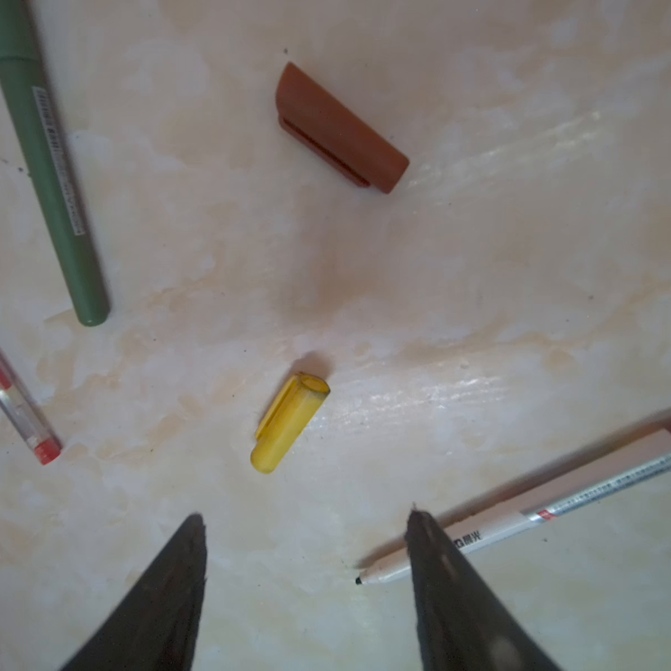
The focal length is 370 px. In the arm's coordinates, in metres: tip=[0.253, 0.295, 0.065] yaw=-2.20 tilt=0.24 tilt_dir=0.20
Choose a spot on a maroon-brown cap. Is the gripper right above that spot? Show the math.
Maroon-brown cap: at (317, 119)
Spot straight below the gripper: (330, 420)
Gap right in the image ≈ -0.005 m
Gap up in the image ≈ 0.097 m
Image right, in the arm's axes = (cos(yaw), sin(yaw)) = (cos(-2.20), sin(-2.20)) = (-0.589, -0.808)
Image up, in the arm's axes = (-sin(yaw), cos(yaw)) = (0.808, -0.589)
Move = gap right × image right + gap up × image up = -0.005 × (-0.589, -0.808) + 0.097 × (0.808, -0.589) = (0.081, -0.053) m
Goal = tip + move = (0.253, 0.295) + (0.081, -0.053) = (0.334, 0.242) m
Distance to move = √(0.081² + (-0.053)²) = 0.097 m
Lined up (within 0.02 m)? 0.097 ≥ 0.02, so no
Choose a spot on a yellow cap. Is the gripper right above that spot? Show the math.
Yellow cap: at (302, 395)
Spot straight below the gripper: (330, 420)
Gap right in the image ≈ -0.009 m
Gap up in the image ≈ 0.014 m
Image right, in the arm's axes = (cos(yaw), sin(yaw)) = (cos(-2.20), sin(-2.20)) = (-0.589, -0.808)
Image up, in the arm's axes = (-sin(yaw), cos(yaw)) = (0.808, -0.589)
Move = gap right × image right + gap up × image up = -0.009 × (-0.589, -0.808) + 0.014 × (0.808, -0.589) = (0.017, -0.001) m
Goal = tip + move = (0.253, 0.295) + (0.017, -0.001) = (0.270, 0.294) m
Distance to move = √(0.017² + (-0.001)²) = 0.017 m
Lined up (within 0.02 m)? 0.017 < 0.02, so yes
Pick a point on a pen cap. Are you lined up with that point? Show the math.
Pen cap: at (4, 22)
Spot straight below the gripper: (330, 420)
Gap right in the image ≈ -0.101 m
Gap up in the image ≈ 0.124 m
Image right, in the arm's axes = (cos(yaw), sin(yaw)) = (cos(-2.20), sin(-2.20)) = (-0.589, -0.808)
Image up, in the arm's axes = (-sin(yaw), cos(yaw)) = (0.808, -0.589)
Move = gap right × image right + gap up × image up = -0.101 × (-0.589, -0.808) + 0.124 × (0.808, -0.589) = (0.160, 0.009) m
Goal = tip + move = (0.253, 0.295) + (0.160, 0.009) = (0.413, 0.304) m
Distance to move = √(0.160² + 0.009²) = 0.160 m
Lined up (within 0.02 m)? 0.160 ≥ 0.02, so no
